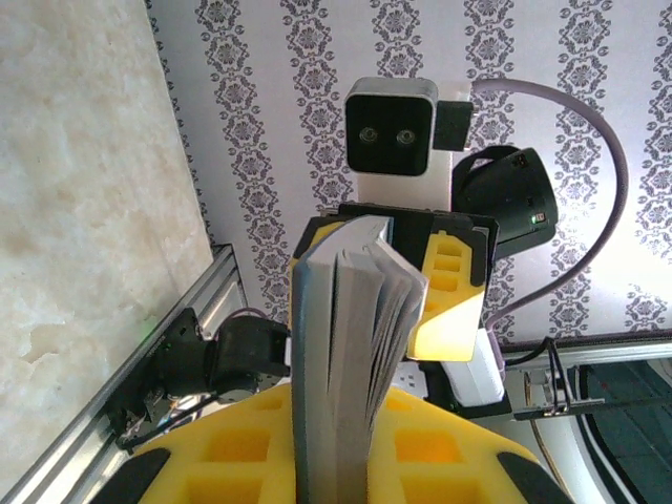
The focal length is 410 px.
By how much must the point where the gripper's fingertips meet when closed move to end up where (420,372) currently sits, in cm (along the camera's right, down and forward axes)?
(11.5, 11.4, 42.9)

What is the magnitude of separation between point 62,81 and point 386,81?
1.129 ft

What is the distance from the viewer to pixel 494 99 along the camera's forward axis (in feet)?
2.106

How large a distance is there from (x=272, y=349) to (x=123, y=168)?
263 millimetres

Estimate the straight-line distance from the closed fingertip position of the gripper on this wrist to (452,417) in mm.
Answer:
29

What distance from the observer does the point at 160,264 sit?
0.518m

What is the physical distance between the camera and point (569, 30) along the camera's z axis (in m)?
0.602

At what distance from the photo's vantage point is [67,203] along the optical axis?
0.372 m

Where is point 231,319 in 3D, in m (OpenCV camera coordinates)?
(-0.112, 0.074, 0.475)

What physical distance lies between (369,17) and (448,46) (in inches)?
5.07

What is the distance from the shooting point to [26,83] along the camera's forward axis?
0.342 meters

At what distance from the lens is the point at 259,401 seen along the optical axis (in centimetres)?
8.1

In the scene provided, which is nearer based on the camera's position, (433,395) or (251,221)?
(433,395)

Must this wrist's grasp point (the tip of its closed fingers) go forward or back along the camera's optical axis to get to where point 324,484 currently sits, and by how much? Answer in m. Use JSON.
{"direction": "back", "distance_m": 0.029}

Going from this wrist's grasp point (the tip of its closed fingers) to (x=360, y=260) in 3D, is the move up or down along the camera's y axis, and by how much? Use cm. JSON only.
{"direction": "up", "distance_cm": 3.3}

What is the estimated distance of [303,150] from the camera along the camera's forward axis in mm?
698

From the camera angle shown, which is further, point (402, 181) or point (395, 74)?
point (395, 74)

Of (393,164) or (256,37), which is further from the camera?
(256,37)

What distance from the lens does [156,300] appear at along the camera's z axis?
19.69 inches

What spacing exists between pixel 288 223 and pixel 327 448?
0.691 metres

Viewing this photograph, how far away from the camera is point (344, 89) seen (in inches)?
25.91

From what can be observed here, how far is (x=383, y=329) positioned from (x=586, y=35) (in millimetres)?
736

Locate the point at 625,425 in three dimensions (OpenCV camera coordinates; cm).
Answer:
(175.4, 100.8, 241.8)

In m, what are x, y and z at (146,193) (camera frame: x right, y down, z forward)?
(-0.224, -0.076, 0.504)

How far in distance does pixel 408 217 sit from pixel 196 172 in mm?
593

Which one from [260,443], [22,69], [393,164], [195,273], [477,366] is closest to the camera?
[260,443]

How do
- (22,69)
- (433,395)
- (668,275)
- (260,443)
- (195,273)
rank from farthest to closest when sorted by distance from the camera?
(668,275), (195,273), (433,395), (22,69), (260,443)
